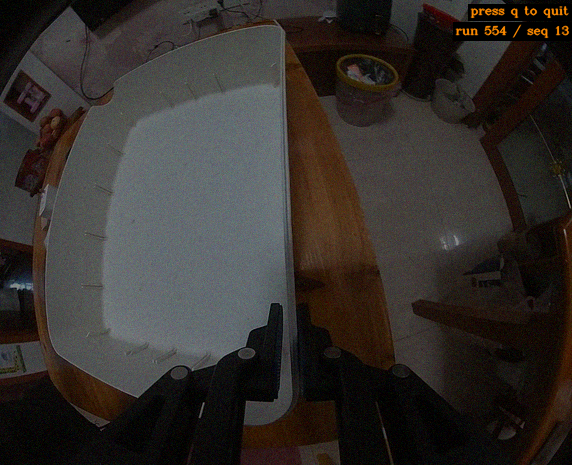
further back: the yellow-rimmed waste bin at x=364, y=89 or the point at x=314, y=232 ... the yellow-rimmed waste bin at x=364, y=89
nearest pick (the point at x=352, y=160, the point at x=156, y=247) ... the point at x=156, y=247
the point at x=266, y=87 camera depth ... 207 millimeters
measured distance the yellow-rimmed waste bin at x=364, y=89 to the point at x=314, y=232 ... 805 millimeters
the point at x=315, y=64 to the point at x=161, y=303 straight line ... 1077 millimeters
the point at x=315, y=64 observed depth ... 722 millimeters
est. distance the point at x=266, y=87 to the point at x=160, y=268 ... 233 millimeters
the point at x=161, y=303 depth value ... 183 millimeters
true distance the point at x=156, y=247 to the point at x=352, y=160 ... 900 millimeters
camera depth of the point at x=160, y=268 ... 188 millimeters
